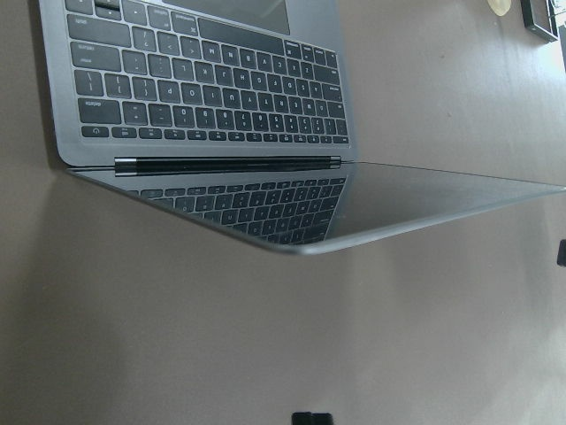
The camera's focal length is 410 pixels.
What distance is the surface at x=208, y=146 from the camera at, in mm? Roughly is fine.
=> 326
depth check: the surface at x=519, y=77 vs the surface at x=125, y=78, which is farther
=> surface at x=519, y=77
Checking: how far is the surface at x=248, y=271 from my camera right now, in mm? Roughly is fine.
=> 352
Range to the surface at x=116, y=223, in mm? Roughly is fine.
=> 281
